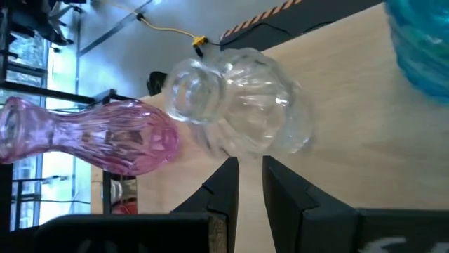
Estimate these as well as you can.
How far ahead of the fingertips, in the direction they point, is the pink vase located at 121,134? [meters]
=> 0.055 m
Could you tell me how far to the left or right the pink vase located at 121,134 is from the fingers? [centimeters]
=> 8.8 cm left
